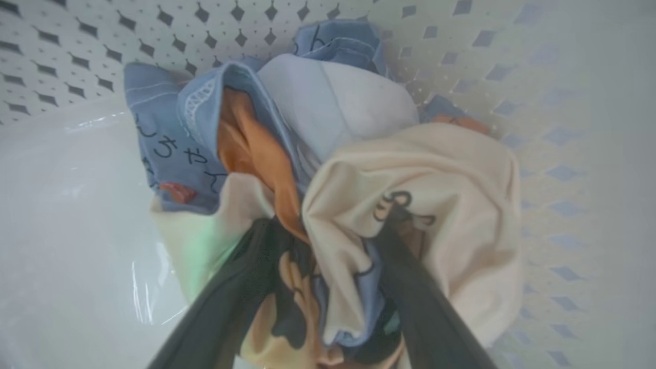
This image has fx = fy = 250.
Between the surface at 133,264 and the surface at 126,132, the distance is 0.076 m.
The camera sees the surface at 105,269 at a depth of 0.140 m.
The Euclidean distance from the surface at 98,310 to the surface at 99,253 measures 0.035 m.
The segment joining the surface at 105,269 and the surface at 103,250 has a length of 0.012 m.
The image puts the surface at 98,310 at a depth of 0.141 m.
